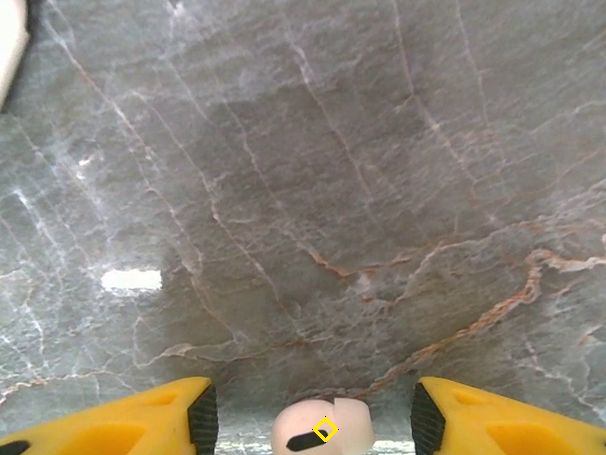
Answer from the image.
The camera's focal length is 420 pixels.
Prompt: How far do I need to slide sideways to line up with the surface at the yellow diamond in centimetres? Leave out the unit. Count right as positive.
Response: 0.2

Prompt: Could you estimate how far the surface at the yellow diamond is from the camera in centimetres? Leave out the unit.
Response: 8.5

